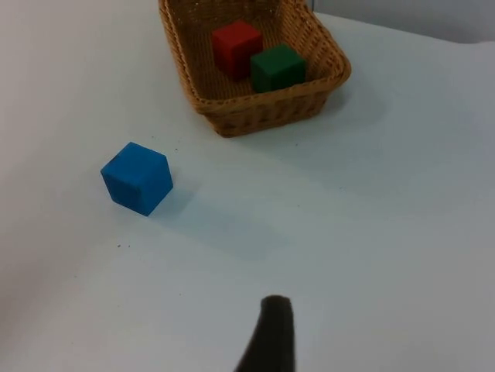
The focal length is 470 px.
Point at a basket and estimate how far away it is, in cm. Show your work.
Pixel: (236, 111)
Edges: (178, 72), (331, 36)
Span in the image = sqrt((331 - 178)^2 + (72 - 36)^2) = 157 px
Real span: about 19.4 cm
Distance from the camera = focal length * real span / span in the image = 470 * 19.4 / 157 = 58.1 cm
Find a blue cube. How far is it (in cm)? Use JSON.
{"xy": [136, 176], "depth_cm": 47.5}
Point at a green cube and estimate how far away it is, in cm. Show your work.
Pixel: (277, 69)
Edges: (251, 72), (305, 62)
Span in the image = sqrt((305 - 251)^2 + (72 - 62)^2) = 55 px
Real span: about 6.8 cm
Distance from the camera = focal length * real span / span in the image = 470 * 6.8 / 55 = 58.1 cm
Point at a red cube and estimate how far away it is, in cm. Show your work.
Pixel: (237, 40)
Edges: (222, 70), (246, 23)
Span in the image = sqrt((246 - 222)^2 + (70 - 23)^2) = 53 px
Real span: about 6.7 cm
Distance from the camera = focal length * real span / span in the image = 470 * 6.7 / 53 = 59.4 cm
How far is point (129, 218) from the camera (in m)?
0.503
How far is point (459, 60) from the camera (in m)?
0.653
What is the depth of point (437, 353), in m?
0.391
